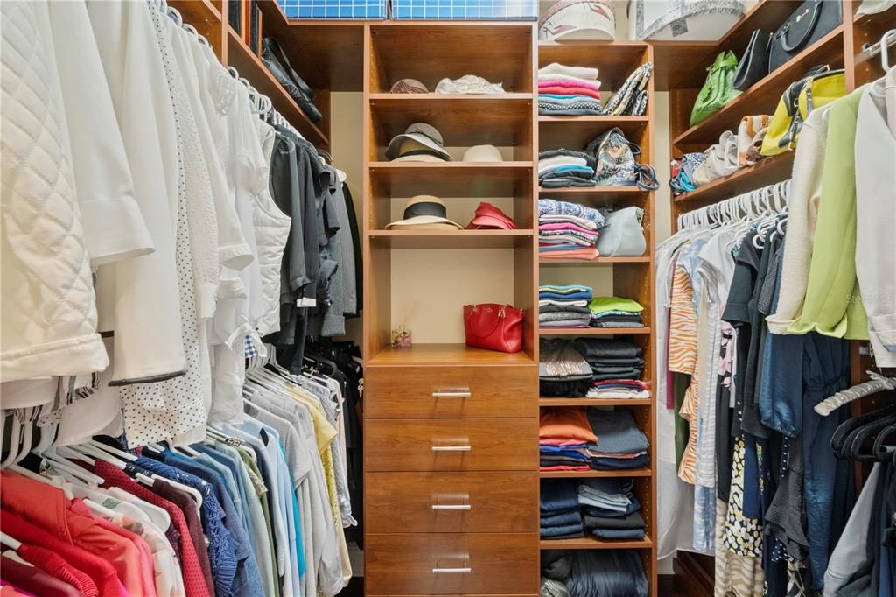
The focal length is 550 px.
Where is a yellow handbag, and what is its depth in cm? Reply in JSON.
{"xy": [800, 108], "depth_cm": 156.5}
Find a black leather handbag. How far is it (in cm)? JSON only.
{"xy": [289, 78], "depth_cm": 190.9}
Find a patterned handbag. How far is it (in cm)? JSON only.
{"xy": [620, 162], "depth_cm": 210.5}
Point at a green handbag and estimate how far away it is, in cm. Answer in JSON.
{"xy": [716, 87], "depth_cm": 205.9}
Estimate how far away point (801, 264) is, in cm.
138.0
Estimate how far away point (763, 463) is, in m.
1.56
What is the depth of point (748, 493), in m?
1.58
